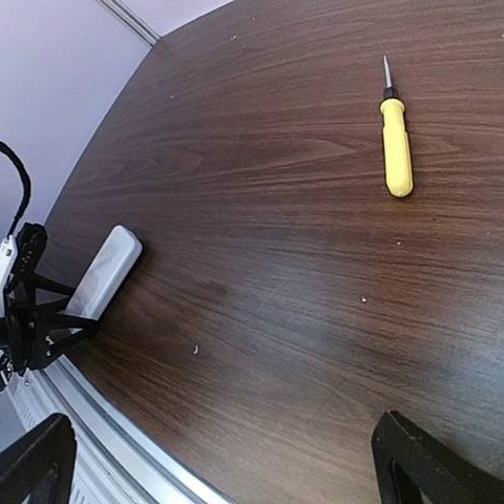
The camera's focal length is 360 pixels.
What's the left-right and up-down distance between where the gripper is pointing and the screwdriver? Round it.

Move 12 cm to the right and 6 cm up to align with the screwdriver.

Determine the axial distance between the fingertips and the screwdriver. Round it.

16 cm or so.

